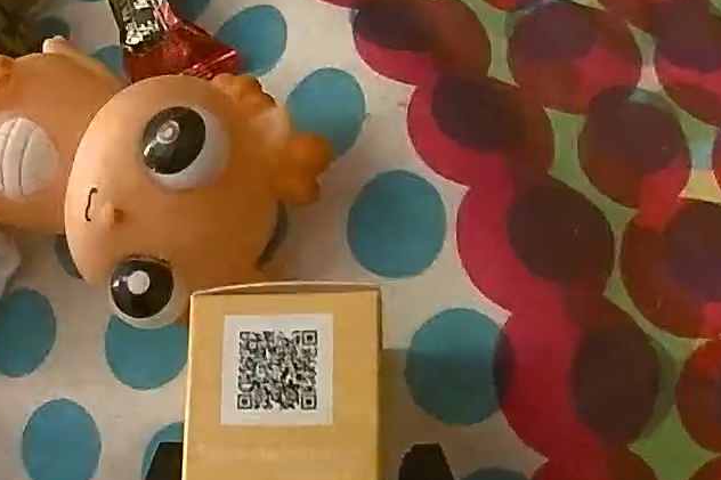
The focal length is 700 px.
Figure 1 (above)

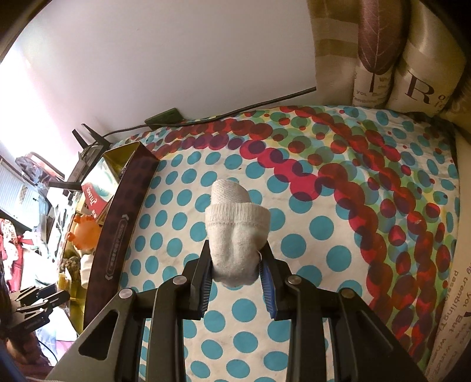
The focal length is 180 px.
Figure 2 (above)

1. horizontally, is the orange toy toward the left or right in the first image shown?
Left
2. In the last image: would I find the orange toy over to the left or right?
Left
